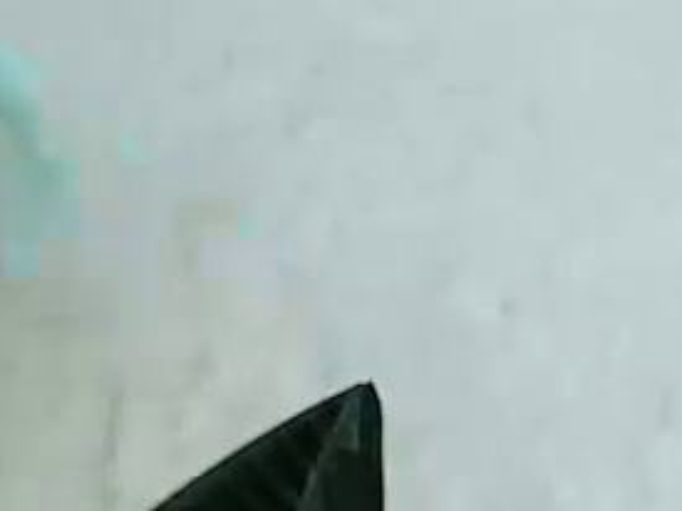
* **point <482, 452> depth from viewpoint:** 0.30 m
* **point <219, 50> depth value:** 0.34 m
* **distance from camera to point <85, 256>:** 0.31 m
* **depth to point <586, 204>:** 0.33 m
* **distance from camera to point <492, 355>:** 0.31 m
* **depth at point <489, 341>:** 0.31 m
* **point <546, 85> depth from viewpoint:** 0.34 m
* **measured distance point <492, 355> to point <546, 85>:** 0.09 m
